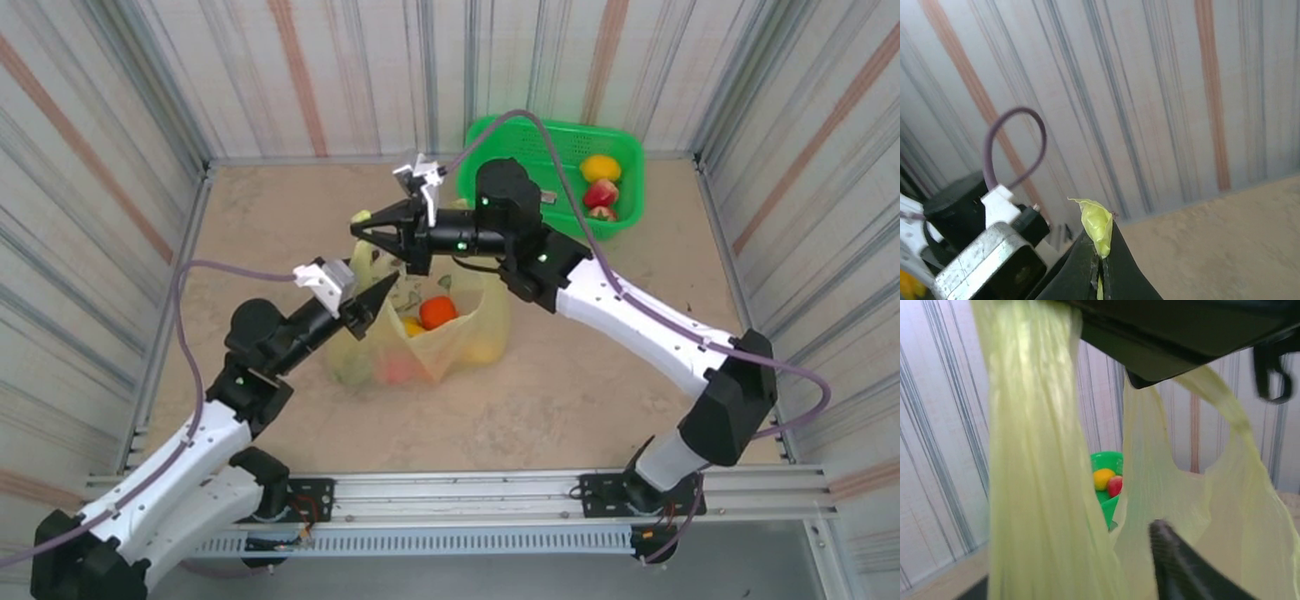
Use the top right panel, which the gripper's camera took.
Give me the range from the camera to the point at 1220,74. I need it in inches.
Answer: 22.4
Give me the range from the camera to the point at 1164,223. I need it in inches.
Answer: 24.2
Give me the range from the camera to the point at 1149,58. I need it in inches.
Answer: 21.5
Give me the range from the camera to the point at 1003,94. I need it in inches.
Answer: 22.2
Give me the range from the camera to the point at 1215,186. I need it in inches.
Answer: 27.8
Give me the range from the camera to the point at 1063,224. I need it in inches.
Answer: 28.9
